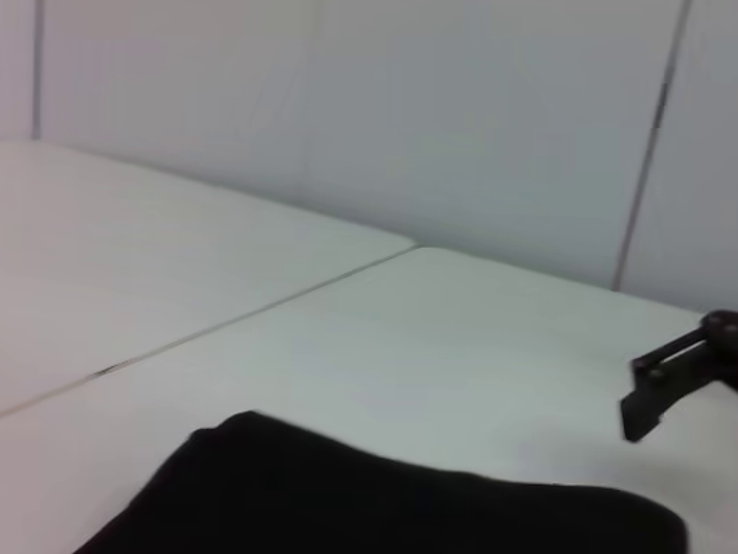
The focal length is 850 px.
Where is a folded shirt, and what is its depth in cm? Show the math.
Position in the image: (371, 542)
Opposite edges: (117, 515), (677, 515)
Apparent span = 677 - 117 = 560 px
Real span ≈ 25.4 cm
Distance = focal length × real span / apparent span = 850 × 25.4 / 560 = 38.6 cm
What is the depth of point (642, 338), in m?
0.689
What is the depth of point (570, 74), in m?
0.796
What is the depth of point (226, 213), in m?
0.869
